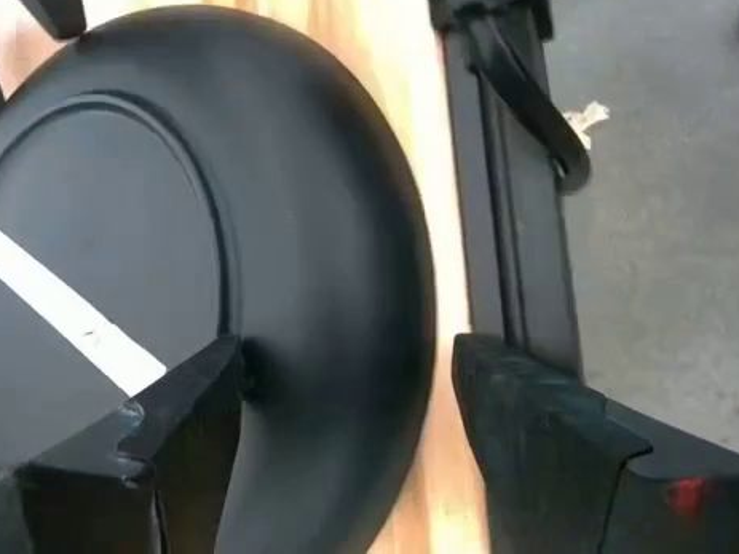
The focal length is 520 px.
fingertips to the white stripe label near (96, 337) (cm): 6.8
